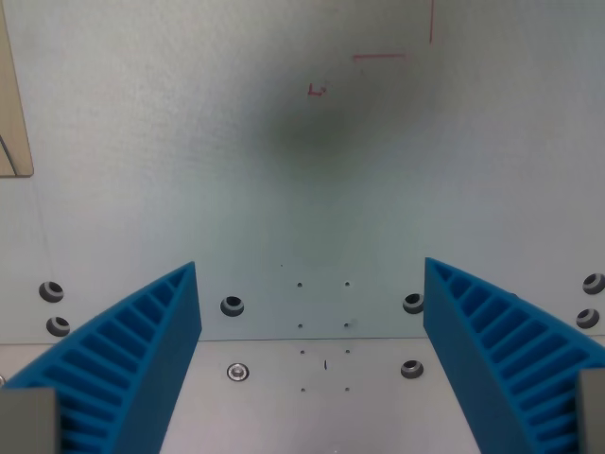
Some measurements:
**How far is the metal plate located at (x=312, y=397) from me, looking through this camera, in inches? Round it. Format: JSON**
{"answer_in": 19}

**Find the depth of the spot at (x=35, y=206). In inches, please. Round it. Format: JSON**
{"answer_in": 16}

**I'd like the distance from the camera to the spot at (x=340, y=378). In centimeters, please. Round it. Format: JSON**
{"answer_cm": 47}

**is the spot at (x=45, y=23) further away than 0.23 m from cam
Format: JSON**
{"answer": true}

